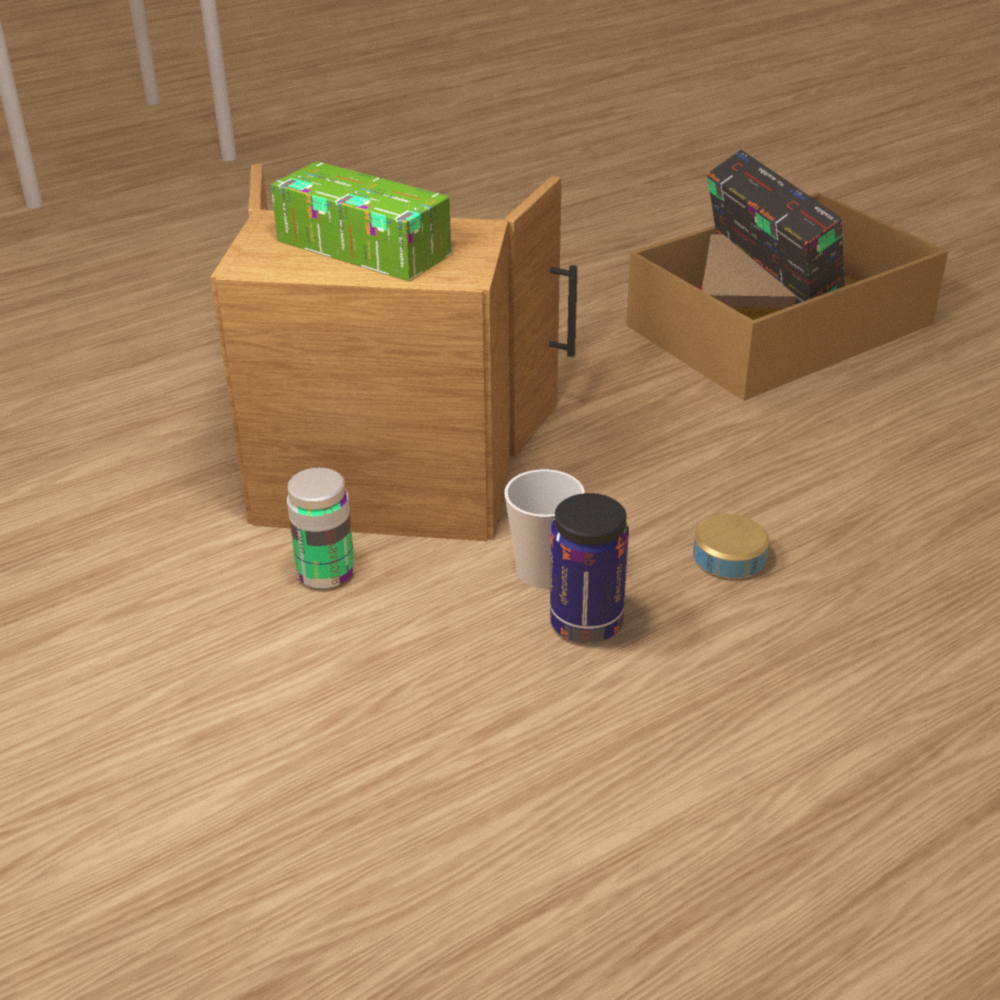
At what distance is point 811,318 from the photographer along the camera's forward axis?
1.800 m

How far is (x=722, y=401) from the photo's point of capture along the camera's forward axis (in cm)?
180.6

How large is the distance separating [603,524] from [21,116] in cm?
147.8

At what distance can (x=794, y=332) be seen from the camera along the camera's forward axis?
5.887 ft

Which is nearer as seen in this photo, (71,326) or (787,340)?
(787,340)

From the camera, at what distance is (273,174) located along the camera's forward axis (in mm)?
2464

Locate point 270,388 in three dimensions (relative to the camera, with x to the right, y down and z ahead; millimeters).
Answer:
(-256, -124, 1467)

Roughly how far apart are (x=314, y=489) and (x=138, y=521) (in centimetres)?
29.4

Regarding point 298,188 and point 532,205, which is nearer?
point 298,188

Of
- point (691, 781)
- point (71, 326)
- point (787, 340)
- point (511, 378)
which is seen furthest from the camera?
point (71, 326)

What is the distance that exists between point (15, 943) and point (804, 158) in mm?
1989

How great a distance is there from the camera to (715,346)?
5.963ft

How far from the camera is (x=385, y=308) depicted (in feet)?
4.560

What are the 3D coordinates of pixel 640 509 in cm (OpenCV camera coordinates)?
(17.2, 1.2, 160.8)

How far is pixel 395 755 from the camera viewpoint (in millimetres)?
1287

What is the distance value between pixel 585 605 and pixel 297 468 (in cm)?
38.8

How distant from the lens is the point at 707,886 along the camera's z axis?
3.804ft

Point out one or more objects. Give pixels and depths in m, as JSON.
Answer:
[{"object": "box", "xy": [778, 226], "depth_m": 1.764}, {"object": "jar", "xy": [588, 567], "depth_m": 1.345}]
